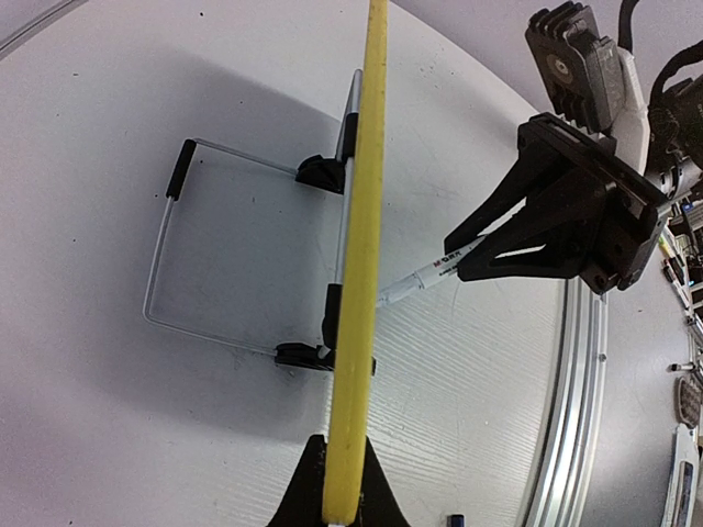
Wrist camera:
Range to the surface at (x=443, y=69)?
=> about 0.505 meters
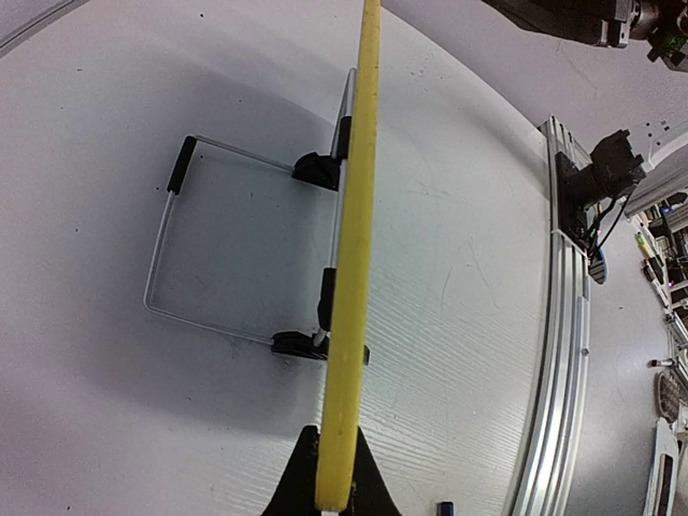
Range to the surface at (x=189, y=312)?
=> about 0.247 meters
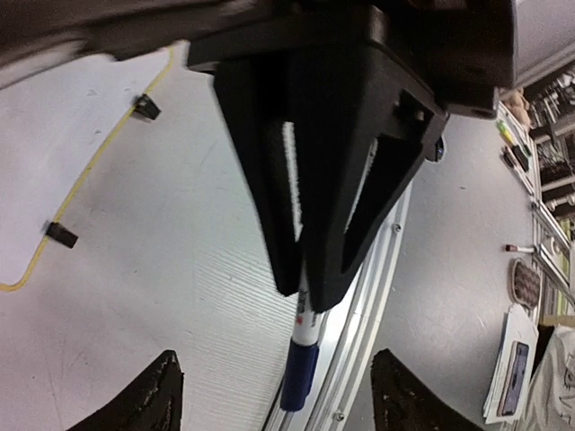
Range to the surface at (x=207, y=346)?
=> about 0.275 meters
